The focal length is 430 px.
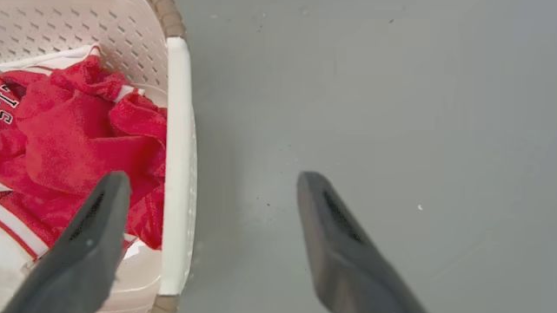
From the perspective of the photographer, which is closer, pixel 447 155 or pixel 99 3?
pixel 99 3

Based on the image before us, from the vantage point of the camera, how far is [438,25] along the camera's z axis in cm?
39.1

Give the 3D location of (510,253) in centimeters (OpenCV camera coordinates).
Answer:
(17.6, 7.5, 36.4)

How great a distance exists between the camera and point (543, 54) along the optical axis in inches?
14.51

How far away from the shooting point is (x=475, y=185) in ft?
1.22

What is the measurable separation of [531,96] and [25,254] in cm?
40.2

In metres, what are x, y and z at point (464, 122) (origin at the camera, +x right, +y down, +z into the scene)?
(0.148, -0.027, 0.381)

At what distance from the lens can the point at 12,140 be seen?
27.8 centimetres

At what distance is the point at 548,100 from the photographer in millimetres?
371

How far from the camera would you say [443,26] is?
39.1cm

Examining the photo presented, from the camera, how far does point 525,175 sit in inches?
14.66

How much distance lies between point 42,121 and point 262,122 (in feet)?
0.61

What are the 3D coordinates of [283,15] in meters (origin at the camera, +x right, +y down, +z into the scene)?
(0.003, -0.128, 0.398)

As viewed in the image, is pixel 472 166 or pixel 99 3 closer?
pixel 99 3

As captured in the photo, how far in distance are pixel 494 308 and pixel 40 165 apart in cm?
35.1

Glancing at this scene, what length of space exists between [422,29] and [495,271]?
20.5 cm

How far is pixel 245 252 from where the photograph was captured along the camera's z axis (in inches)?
14.23

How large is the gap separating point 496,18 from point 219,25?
231 mm

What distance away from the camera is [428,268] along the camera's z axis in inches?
14.29

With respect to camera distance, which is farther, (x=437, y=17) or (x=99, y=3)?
(x=437, y=17)
